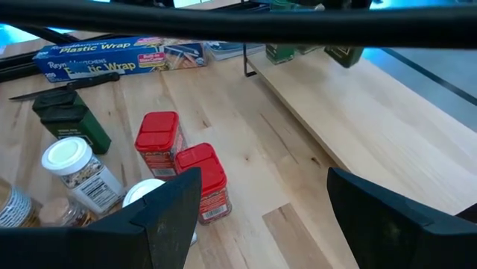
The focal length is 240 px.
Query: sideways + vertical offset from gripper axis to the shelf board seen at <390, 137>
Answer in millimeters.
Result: 194 right; 64 down
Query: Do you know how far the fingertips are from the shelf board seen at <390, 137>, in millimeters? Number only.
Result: 299
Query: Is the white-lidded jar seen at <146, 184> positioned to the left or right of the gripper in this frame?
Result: left
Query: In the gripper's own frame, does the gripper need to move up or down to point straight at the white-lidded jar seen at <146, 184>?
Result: down
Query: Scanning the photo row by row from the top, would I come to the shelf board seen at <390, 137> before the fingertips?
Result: yes
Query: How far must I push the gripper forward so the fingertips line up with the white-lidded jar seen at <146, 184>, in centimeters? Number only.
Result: 10
